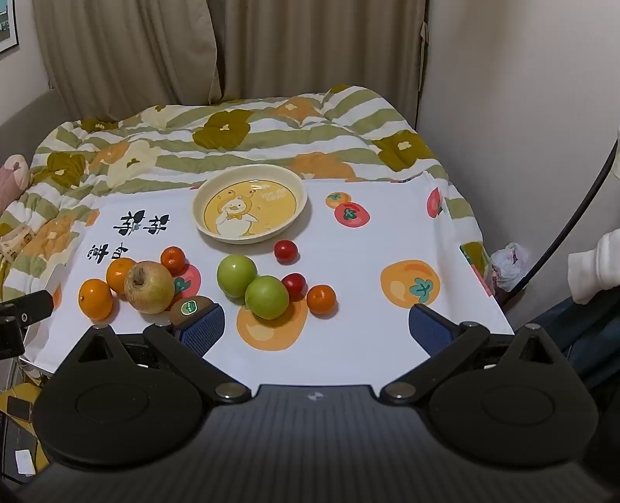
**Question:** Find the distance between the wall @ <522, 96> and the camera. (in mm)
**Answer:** 622mm

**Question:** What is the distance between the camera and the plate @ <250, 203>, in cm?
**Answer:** 50cm

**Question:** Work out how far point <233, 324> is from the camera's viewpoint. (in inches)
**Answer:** 14in

